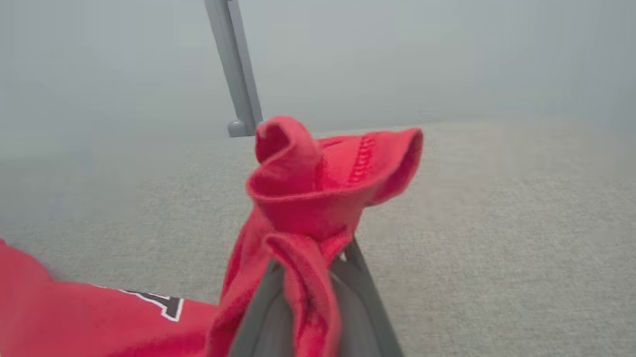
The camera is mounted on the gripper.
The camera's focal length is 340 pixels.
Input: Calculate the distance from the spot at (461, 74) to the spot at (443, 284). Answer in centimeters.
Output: 51.4 cm
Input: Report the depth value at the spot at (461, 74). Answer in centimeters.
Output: 62.0 cm
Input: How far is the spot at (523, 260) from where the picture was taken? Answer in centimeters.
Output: 22.5 cm
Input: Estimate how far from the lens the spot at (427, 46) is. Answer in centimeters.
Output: 59.3 cm
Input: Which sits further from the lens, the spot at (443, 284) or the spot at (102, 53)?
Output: the spot at (102, 53)
